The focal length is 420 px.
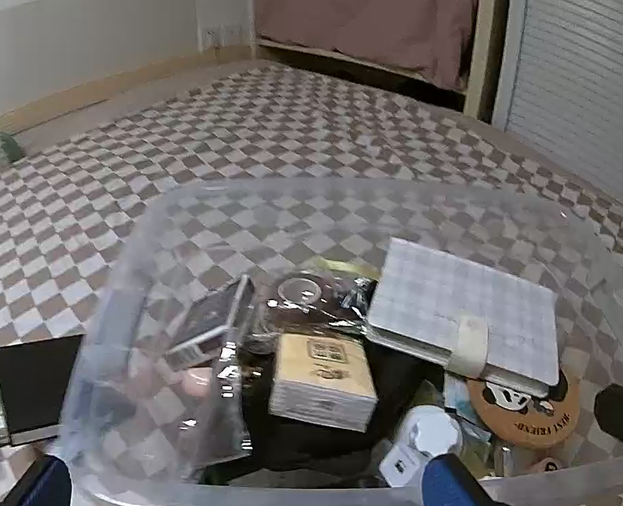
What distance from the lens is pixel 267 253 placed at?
34.9cm

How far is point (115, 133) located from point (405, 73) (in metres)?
0.767

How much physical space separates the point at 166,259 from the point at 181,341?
0.061 m

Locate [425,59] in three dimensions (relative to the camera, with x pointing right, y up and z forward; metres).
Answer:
(0.313, 0.519, 1.014)

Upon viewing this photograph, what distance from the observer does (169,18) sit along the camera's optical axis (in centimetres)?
112.2

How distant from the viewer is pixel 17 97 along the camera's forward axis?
34.54 inches

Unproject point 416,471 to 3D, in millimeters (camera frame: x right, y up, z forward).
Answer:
(61, -114, 204)

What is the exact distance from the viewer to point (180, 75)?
3.998 ft

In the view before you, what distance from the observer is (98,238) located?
0.598 m

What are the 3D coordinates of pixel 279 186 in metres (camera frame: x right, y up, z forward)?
(-0.025, 0.053, 0.339)

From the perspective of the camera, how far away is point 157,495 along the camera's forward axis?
0.452 feet

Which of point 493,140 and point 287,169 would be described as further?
point 493,140

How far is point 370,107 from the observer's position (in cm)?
105.3

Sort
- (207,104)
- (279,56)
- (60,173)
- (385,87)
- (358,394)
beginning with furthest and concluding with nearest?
(279,56) → (385,87) → (207,104) → (60,173) → (358,394)

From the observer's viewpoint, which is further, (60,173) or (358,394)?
(60,173)

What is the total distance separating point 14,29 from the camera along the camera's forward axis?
782mm

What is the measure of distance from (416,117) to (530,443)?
90.9cm

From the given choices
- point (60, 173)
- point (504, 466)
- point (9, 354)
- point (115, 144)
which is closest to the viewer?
point (504, 466)

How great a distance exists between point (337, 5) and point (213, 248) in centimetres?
108.6

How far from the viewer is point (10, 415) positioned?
0.288 meters

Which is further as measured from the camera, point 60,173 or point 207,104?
point 207,104

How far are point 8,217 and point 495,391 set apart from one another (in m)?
0.822

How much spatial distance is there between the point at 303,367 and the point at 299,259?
14.6 centimetres
